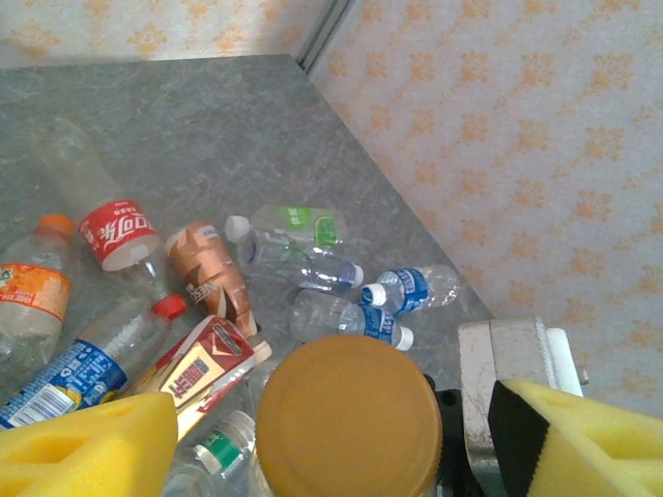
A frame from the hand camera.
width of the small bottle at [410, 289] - 59mm
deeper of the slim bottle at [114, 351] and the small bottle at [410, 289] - the small bottle
